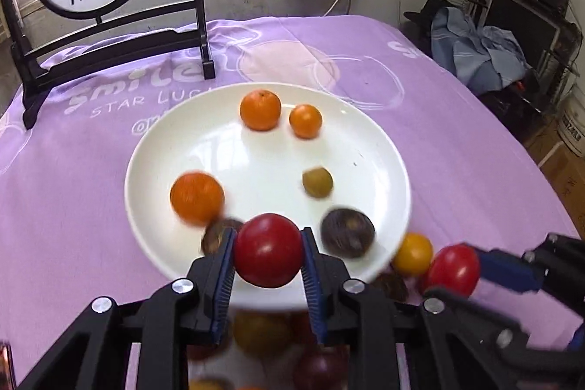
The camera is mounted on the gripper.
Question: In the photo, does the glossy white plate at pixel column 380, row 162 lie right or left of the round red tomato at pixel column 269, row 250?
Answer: right

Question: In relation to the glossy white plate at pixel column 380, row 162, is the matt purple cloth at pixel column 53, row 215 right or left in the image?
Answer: left

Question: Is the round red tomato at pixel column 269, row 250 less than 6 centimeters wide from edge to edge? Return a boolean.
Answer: true

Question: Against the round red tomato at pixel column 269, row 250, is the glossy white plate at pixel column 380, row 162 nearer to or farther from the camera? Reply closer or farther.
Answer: farther

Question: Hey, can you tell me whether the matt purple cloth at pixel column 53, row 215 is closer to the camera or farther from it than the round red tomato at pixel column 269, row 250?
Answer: farther

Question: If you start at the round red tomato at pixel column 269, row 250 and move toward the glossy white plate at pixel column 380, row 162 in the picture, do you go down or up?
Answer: up

